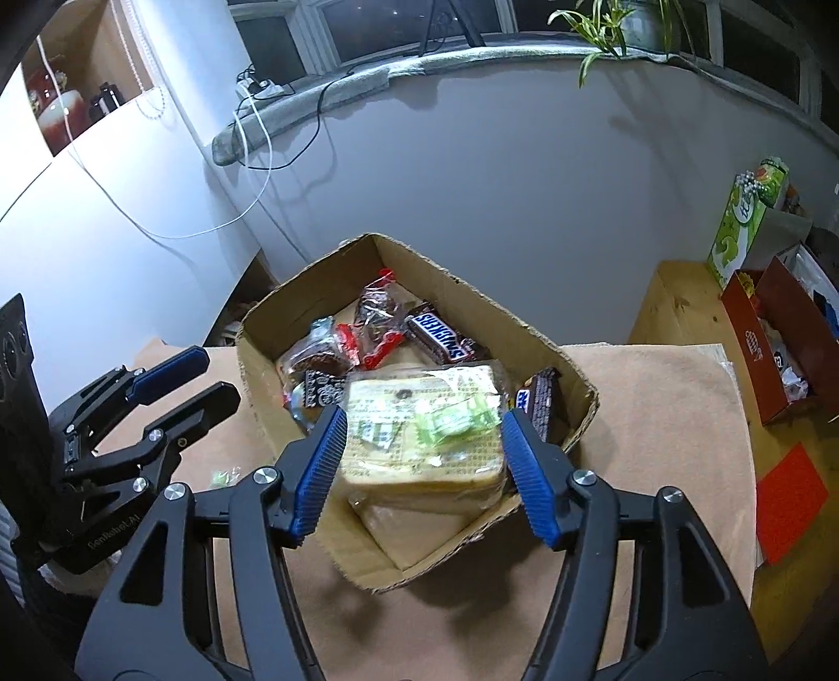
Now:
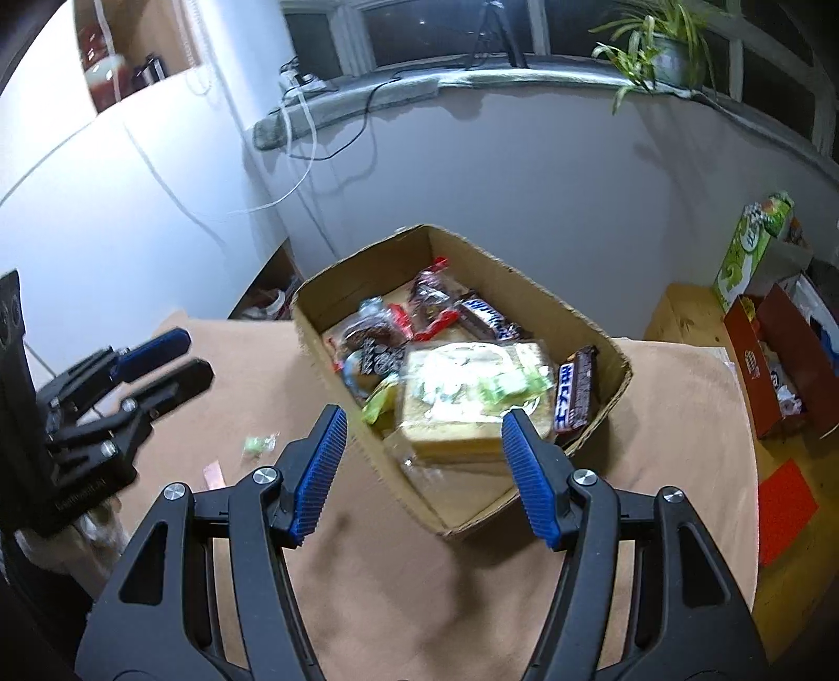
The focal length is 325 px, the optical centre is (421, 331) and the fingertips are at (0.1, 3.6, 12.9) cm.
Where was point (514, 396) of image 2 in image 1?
[455, 436]
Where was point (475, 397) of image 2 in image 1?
[415, 437]
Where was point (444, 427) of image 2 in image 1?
[383, 470]
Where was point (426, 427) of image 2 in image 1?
[364, 470]
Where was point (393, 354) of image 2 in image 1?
[336, 385]
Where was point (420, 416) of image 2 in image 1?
[360, 456]
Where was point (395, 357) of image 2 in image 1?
[339, 388]
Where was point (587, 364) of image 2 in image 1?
[545, 392]
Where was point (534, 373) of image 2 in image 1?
[481, 407]
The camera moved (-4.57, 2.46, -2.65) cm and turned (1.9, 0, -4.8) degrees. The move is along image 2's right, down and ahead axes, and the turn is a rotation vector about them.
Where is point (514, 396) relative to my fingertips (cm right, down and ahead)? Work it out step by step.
In image 1: (455, 436)
Lens distortion: small
Corrected for the turn = (455, 436) rotated by (-1.9, 0, 4.8) degrees = (446, 451)
Disparity in x = 446 - 514 = -68 px
Pixels from centre = 446 - 421 = 25 px
Depth = (focal length × move right - pixels from centre × move ahead) / disparity = (325 × (-4.57) - 25 × (-2.65)) / (-68) = (-1485.25 - (-66.25)) / (-68) = -1419 / (-68) = 20.9 cm
Right of the camera ≈ 6.2 cm
Down from the camera ≈ 4.4 cm
Offset = (right, down, depth) - fingertips = (6.2, 4.4, 20.9) - (0.1, 3.6, 12.9) = (6.1, 0.8, 8.0) cm
Is that point where the fingertips would close? no
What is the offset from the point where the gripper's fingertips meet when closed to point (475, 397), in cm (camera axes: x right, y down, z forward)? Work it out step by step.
In image 1: (415, 437)
Lens distortion: small
Corrected for the turn = (415, 437) rotated by (-1.9, 0, 4.8) degrees = (406, 448)
Disparity in x = 406 - 475 = -69 px
Pixels from centre = 406 - 421 = -15 px
Depth = (focal length × move right - pixels from centre × move ahead) / disparity = (325 × (-4.57) - (-15) × (-2.65)) / (-69) = (-1485.25 - 39.75) / (-69) = -1525 / (-69) = 22.1 cm
Right of the camera ≈ 3.8 cm
Down from the camera ≈ 4.7 cm
Offset = (right, down, depth) - fingertips = (3.8, 4.7, 22.1) - (0.1, 3.6, 12.9) = (3.7, 1.1, 9.2) cm
Is that point where the fingertips would close? no
